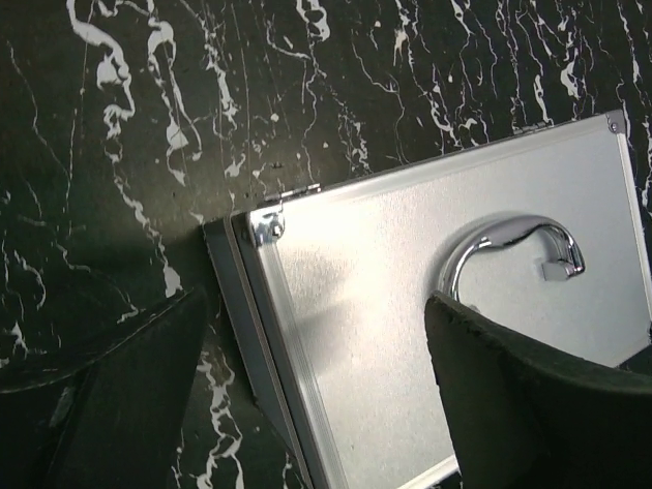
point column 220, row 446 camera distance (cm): 31.5
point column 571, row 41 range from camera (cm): 46.9
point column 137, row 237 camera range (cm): 29.0
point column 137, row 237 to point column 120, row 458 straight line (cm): 23.0
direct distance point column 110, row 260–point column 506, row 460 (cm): 27.7
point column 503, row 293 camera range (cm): 21.6
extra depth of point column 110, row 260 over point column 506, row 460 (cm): 19.8
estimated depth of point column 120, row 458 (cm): 8.6
